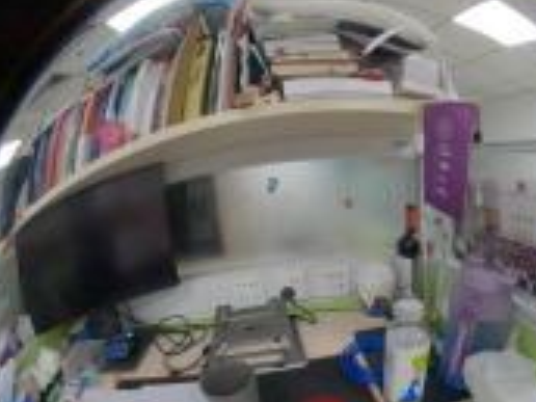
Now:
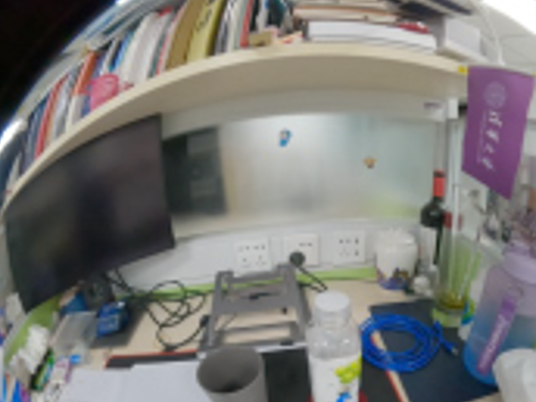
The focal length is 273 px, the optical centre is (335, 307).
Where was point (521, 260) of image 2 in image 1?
[477, 272]
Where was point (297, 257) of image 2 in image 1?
[288, 291]
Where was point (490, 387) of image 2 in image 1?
[464, 392]
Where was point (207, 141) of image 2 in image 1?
[204, 186]
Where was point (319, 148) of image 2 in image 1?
[302, 192]
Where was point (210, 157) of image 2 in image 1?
[208, 203]
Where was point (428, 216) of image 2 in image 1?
[403, 247]
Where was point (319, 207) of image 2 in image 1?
[306, 246]
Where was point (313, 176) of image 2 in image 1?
[298, 218]
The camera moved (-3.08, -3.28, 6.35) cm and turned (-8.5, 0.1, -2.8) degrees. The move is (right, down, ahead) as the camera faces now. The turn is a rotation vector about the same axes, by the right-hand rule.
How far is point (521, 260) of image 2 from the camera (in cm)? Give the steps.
Match in image 1: (477, 272)
Lens distortion: too large to triangulate
Depth ≈ 28.7 cm
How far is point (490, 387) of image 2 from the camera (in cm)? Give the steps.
Match in image 1: (464, 392)
Lens distortion: too large to triangulate
Depth ≈ 37.9 cm
